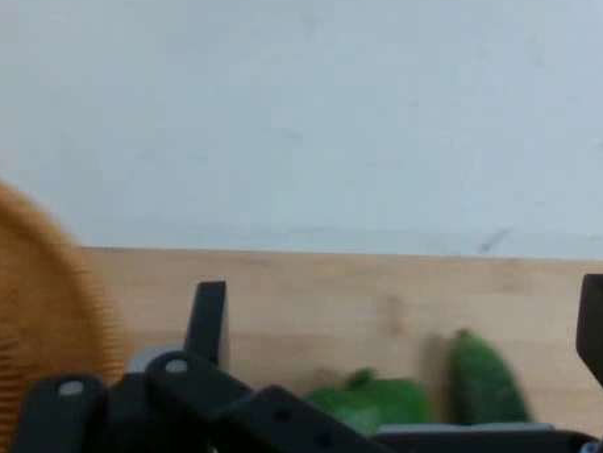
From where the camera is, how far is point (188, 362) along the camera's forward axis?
0.139m

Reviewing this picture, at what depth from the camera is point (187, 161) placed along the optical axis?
45.2 cm

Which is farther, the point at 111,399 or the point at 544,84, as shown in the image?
the point at 544,84

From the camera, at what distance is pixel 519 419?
0.366 meters

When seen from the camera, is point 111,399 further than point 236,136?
No

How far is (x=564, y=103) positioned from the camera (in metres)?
0.489

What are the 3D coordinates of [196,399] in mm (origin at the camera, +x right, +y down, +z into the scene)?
(-17, 28, 127)

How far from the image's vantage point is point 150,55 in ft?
1.577

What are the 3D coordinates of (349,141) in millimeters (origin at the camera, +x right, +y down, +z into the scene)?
(28, -50, 466)

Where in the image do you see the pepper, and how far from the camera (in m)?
[371, 399], 0.338 m

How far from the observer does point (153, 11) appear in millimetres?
494

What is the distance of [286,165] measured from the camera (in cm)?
45.6

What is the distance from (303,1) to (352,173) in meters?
0.126

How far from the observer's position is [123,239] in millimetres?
429

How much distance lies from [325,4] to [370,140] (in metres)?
0.102

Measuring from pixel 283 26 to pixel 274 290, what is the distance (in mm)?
178

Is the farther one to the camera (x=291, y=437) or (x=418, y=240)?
(x=418, y=240)
